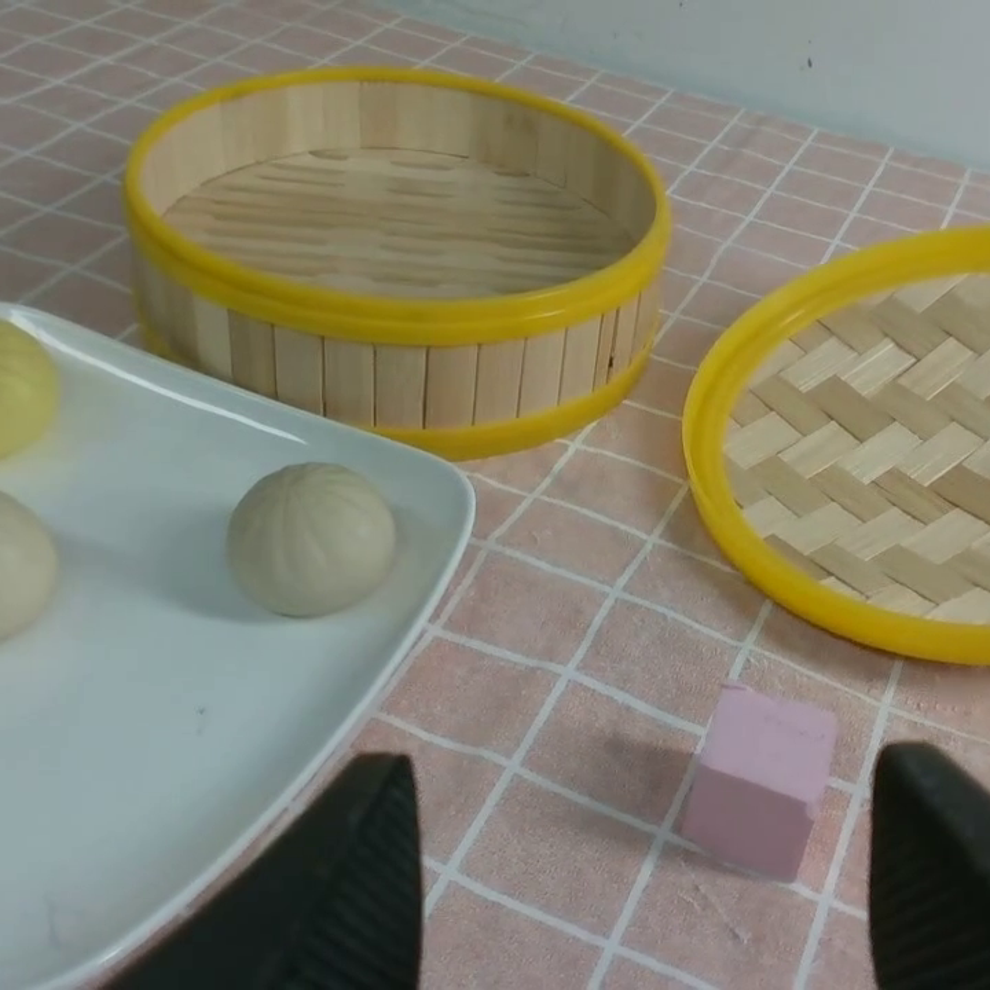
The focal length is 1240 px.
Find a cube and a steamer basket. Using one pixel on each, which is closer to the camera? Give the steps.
Cube: pixel (765, 758), depth ≈ 33.6 cm
Steamer basket: pixel (398, 222), depth ≈ 57.0 cm
Comparison: 33.6 < 57.0
Closer: cube
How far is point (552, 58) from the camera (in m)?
0.823
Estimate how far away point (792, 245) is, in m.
0.652
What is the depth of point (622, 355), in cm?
50.1
